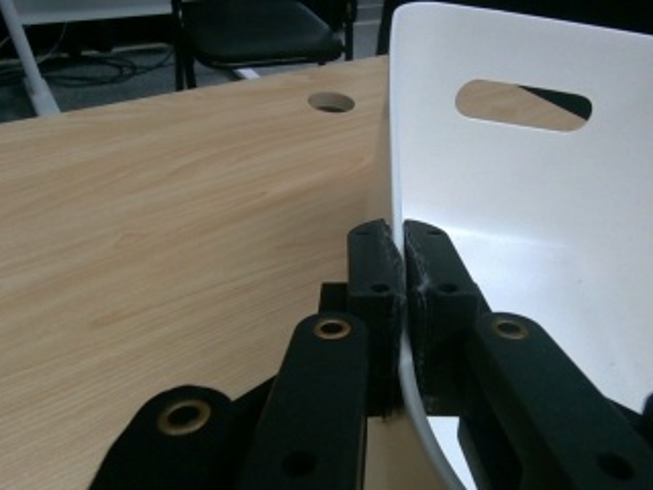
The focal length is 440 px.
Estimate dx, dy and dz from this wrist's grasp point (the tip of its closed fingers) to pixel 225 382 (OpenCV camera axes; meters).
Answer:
(-0.068, 0.063, 0.114)

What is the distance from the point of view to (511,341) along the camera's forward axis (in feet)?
0.217

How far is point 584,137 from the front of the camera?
0.259 meters

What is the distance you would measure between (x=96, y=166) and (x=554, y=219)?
340 millimetres

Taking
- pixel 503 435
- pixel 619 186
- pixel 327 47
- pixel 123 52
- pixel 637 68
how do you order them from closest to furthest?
pixel 503 435 < pixel 637 68 < pixel 619 186 < pixel 327 47 < pixel 123 52

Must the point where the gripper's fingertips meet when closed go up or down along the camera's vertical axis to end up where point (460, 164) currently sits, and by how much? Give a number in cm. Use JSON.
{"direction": "up", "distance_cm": 5.8}

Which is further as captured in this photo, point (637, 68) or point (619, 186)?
point (619, 186)

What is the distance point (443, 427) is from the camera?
0.204 metres

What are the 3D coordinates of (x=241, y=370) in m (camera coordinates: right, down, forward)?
(-0.043, 0.065, 0.231)

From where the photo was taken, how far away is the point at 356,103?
0.470m

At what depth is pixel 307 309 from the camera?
0.863 feet

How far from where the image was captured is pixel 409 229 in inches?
3.96

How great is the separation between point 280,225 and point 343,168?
92 millimetres

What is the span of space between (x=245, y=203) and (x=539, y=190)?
20.6cm

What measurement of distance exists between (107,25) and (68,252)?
1.955m

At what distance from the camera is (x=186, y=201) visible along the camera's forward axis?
0.330 metres

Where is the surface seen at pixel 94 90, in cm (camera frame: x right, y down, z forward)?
(-86.2, -57.6, 169.3)

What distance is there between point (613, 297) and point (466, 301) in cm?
24.5

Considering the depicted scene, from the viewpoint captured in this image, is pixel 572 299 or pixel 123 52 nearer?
pixel 572 299

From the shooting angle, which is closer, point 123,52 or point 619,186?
point 619,186

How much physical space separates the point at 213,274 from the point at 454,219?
6.39 inches

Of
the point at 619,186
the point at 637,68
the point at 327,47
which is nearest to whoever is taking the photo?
the point at 637,68

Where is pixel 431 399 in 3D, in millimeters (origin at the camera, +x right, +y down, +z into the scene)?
(19, 28, 78)

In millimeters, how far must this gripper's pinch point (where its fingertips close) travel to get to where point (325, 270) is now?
177

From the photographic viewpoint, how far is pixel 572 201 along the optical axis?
0.280 metres

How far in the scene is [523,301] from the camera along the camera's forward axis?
0.868 ft

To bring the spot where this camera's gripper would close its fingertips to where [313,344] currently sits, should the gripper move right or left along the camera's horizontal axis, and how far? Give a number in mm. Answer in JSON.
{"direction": "left", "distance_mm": 19}
